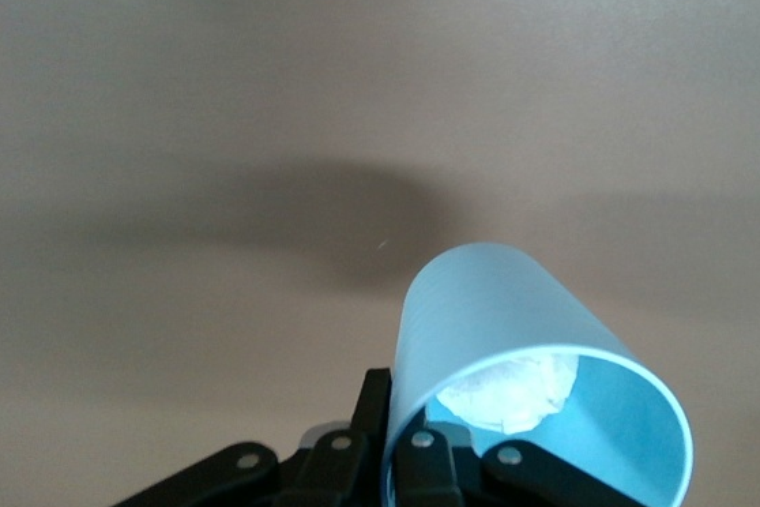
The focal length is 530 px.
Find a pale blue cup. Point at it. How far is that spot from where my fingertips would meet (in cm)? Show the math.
Where the fingertips would meet: pixel (396, 394), depth ~ 16.4 cm
Pale blue cup: pixel (484, 305), depth ~ 14.4 cm
Ahead = object depth - fingertip depth = 14.4 - 16.4 = -2.0 cm
Right of the fingertips ~ 2.5 cm
Down from the fingertips ~ -3.1 cm
Distance = sqrt(ahead**2 + right**2 + down**2) = sqrt((-2.0)**2 + 2.5**2 + (-3.1)**2) = 4.5 cm
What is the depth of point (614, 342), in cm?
13.1
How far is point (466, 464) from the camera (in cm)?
11.5
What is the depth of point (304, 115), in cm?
24.2
